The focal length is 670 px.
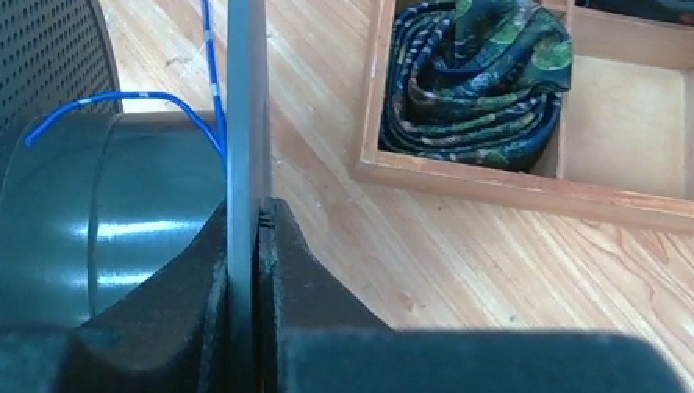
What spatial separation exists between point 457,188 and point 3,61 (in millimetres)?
219

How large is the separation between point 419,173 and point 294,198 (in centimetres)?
7.1

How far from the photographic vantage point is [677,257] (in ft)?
1.180

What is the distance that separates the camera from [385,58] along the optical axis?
308 mm

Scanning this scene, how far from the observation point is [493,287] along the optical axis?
34.7 centimetres

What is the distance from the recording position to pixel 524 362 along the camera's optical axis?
3.4 centimetres

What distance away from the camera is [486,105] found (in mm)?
298

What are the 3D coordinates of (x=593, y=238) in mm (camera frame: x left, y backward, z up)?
(-124, -356, -20)

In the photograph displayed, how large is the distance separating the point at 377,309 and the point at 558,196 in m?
0.101

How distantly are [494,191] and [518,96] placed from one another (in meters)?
0.048

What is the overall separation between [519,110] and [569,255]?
0.301 ft

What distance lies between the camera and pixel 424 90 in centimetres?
29.4

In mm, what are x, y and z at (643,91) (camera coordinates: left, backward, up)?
(-157, -368, 56)

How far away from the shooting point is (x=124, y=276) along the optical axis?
0.506 ft

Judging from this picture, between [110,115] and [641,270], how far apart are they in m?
0.284

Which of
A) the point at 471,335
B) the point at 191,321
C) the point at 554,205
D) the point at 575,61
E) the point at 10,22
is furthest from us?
the point at 575,61

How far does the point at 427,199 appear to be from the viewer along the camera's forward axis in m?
0.351

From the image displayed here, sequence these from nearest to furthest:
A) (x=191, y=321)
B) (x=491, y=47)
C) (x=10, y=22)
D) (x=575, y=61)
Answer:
(x=191, y=321) < (x=10, y=22) < (x=491, y=47) < (x=575, y=61)

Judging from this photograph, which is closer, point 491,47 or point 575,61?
point 491,47

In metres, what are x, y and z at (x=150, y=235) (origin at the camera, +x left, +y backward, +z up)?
(0.046, -0.155, -0.009)

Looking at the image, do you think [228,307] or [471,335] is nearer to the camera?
[471,335]

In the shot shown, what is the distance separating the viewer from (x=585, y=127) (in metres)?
0.361

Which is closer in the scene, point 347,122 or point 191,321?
point 191,321
